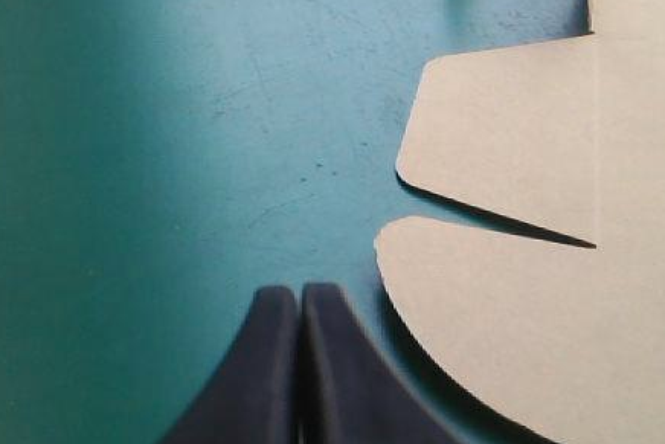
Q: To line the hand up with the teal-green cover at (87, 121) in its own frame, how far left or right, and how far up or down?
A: 0.12 meters to the left / 0.08 meters down
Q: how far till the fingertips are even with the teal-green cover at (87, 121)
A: roughly 0.33 meters
